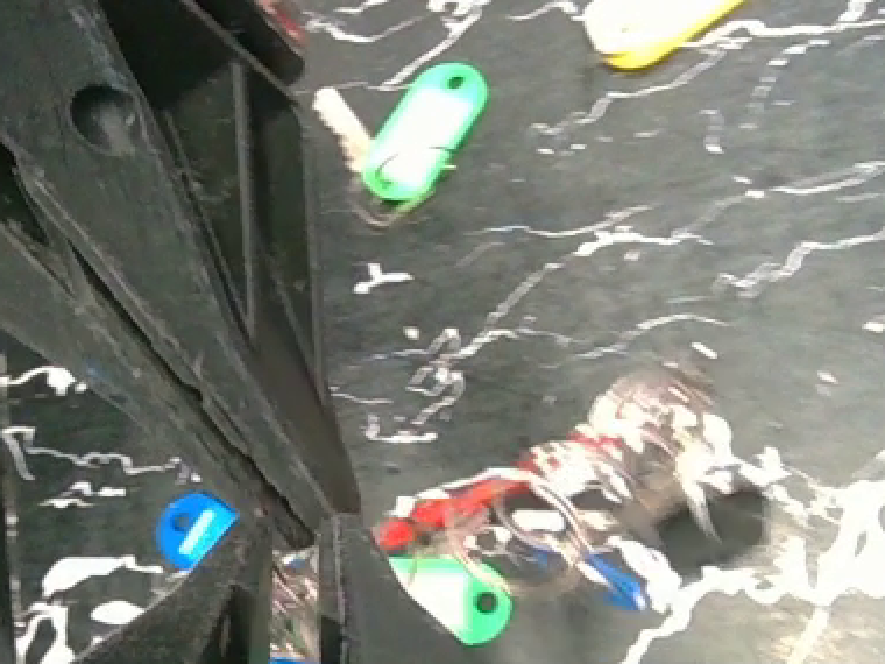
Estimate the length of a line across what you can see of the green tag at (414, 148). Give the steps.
Actual size ≈ 4.9 cm
Endpoints: (382, 199), (467, 65)
Apparent size = √((467 - 382)² + (199 - 65)²) = 159 px
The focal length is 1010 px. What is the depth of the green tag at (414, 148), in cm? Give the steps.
Depth = focal length · actual size / apparent size = 1010 · 4.9 / 159 = 31.1 cm
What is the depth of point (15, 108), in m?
0.123
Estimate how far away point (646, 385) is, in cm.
27.2
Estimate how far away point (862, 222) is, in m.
0.265
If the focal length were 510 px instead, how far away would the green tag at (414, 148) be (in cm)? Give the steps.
Depth = focal length · actual size / apparent size = 510 · 4.9 / 159 = 15.7 cm
